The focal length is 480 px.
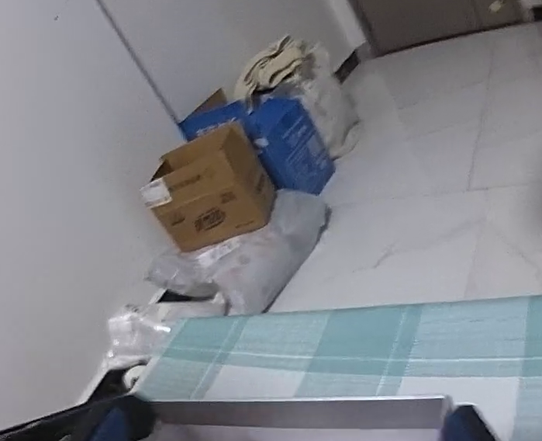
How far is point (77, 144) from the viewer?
1127 millimetres

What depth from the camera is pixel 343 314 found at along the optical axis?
33.8cm

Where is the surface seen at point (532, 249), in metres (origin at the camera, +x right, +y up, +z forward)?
(0.521, -0.046, 0.854)

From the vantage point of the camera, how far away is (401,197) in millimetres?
1235

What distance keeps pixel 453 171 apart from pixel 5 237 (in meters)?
1.126

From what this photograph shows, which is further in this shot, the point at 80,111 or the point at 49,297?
the point at 80,111

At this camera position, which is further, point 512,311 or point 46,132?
point 46,132

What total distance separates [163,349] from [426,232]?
0.810 meters

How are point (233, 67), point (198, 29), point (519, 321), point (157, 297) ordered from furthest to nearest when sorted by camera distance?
point (233, 67) > point (198, 29) > point (157, 297) > point (519, 321)

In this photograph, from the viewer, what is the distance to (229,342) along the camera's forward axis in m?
0.373

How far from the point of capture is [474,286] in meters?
0.864

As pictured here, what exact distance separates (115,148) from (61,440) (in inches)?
45.47

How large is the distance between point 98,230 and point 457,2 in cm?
196.6

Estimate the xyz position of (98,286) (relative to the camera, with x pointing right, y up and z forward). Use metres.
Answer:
(-0.428, -0.155, 1.128)

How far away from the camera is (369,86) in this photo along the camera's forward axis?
2.078 metres

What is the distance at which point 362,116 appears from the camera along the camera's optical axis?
1830 millimetres

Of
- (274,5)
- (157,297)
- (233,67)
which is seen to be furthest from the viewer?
(274,5)

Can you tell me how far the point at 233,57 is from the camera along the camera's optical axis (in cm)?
166.4

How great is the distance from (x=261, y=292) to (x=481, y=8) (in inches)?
73.21

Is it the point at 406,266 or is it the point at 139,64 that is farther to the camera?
the point at 139,64

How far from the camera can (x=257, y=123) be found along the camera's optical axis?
1.316m

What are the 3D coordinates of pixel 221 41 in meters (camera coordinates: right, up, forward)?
(-0.177, 0.640, 1.620)

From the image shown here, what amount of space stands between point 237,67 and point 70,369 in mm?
1160
